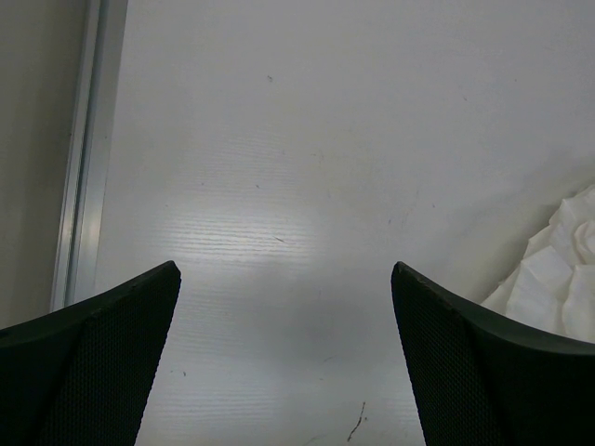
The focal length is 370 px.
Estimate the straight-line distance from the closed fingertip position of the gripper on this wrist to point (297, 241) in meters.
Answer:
0.216

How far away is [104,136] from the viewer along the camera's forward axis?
1.203 feet

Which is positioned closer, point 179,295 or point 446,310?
point 446,310

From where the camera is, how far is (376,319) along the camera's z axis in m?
0.364

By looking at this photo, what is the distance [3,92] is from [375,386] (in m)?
0.464

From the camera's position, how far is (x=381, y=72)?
391 millimetres

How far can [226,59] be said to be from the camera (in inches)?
14.92

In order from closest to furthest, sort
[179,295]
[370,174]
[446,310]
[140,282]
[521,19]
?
[446,310]
[140,282]
[179,295]
[370,174]
[521,19]

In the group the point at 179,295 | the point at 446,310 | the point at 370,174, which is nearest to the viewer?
the point at 446,310

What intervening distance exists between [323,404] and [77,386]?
0.313 metres

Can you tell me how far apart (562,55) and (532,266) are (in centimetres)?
26.5

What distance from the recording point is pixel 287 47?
15.18 inches

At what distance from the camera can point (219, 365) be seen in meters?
0.348

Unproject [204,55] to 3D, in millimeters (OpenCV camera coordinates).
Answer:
(-96, -178, 377)

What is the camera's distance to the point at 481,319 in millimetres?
87

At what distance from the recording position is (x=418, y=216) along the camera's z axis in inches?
14.89

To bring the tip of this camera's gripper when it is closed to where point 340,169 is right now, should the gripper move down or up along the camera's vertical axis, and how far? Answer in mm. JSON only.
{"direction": "up", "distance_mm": 75}

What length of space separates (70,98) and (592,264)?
554 millimetres

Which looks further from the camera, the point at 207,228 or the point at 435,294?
the point at 207,228

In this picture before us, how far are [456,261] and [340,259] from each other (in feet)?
0.400

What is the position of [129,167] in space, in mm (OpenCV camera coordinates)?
(-166, -58, 360)

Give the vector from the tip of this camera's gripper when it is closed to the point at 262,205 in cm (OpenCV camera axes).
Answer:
(-2.9, -3.7, 21.7)

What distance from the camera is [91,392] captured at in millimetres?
86

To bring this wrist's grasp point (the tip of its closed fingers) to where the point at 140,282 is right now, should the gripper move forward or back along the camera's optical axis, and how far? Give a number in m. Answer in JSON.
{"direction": "back", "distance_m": 0.033}

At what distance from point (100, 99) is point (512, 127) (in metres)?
0.439

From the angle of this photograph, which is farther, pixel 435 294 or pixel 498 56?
pixel 498 56

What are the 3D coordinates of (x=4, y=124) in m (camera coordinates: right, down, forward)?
(-0.285, -0.099, 0.351)
